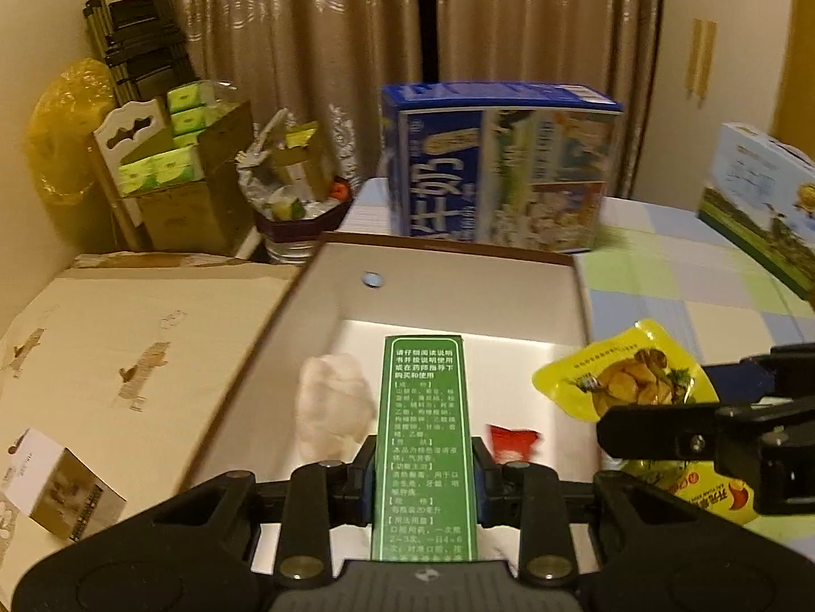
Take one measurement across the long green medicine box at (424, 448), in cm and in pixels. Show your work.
Real span ≈ 2.7 cm
Edge pixels: (376, 448), (471, 448)
Span in pixels = 471 − 376 = 95 px
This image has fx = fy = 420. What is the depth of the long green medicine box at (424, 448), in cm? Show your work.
Depth = focal length × real span / span in pixels = 420 × 2.7 / 95 = 11.9 cm
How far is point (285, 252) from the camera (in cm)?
110.1
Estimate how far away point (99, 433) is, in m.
0.637
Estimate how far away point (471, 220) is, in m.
0.469
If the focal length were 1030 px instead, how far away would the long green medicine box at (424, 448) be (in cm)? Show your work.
Depth = focal length × real span / span in pixels = 1030 × 2.7 / 95 = 29.3 cm
